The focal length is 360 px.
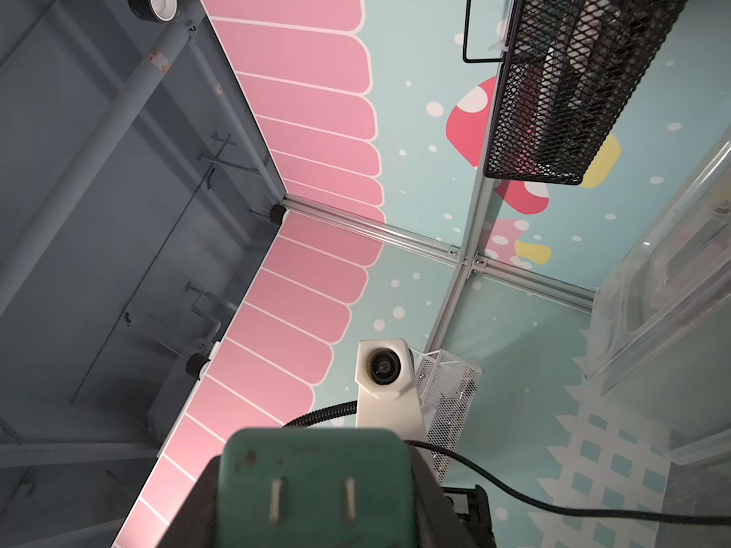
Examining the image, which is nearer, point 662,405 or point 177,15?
point 662,405

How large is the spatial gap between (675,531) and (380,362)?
2.182 feet

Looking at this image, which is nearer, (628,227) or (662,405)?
(662,405)

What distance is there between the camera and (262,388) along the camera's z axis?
89.6cm

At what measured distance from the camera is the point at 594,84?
0.283m

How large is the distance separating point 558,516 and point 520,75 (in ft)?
2.493

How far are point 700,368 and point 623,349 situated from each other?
0.058 m

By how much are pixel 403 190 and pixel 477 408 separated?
1.548ft

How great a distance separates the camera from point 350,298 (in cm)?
95.6

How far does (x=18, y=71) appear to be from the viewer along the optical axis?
1.719m

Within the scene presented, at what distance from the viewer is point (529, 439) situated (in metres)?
0.790

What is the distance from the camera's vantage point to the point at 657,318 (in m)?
0.390

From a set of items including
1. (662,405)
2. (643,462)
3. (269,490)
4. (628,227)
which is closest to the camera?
(269,490)

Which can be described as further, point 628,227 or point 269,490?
point 628,227

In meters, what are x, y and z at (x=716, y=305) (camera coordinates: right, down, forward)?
(0.279, 0.025, 0.340)

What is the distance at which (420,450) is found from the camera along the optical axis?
192 millimetres

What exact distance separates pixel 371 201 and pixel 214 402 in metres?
0.637

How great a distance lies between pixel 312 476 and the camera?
0.254 ft

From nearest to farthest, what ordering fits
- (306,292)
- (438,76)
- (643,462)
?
(438,76) → (643,462) → (306,292)

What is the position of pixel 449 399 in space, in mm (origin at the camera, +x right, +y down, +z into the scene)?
(149, 216, 692)

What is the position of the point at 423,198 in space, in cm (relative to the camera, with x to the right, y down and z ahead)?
(11.9, -15.4, 82.5)

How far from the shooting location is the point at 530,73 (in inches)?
11.05

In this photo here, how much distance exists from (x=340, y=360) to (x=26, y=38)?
2406mm
